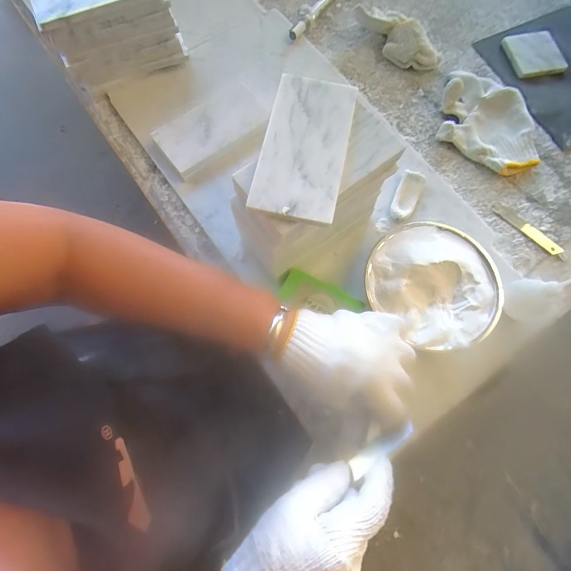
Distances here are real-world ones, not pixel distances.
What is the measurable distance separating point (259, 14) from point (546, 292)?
56.5 cm

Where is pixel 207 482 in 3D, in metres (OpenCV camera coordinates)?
(-0.088, 0.223, 0.405)

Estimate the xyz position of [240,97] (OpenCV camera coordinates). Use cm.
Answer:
(-6.2, -25.7, 49.1)

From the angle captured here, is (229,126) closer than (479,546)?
Yes

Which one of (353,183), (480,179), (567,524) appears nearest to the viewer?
(353,183)

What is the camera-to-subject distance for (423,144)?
1.673 feet

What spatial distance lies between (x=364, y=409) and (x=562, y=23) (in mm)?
699

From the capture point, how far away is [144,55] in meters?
0.482

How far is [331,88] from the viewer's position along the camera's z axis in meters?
0.353

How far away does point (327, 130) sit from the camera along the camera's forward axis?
0.339 meters

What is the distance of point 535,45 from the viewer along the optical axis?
0.549 metres

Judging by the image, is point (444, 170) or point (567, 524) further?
point (567, 524)

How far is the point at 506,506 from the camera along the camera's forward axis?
1.089 metres

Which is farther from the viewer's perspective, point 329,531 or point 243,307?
point 243,307

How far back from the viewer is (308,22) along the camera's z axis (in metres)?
0.552

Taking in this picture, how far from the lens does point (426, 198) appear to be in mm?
473

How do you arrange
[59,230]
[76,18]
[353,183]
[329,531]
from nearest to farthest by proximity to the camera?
[329,531]
[59,230]
[353,183]
[76,18]

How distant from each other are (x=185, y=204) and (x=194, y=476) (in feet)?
1.078

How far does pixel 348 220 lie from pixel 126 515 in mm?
335

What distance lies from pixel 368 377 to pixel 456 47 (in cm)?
56.1

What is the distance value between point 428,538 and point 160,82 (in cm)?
136.4

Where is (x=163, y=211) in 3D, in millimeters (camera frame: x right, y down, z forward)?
(-161, -98, 472)

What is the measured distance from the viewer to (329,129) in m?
0.340
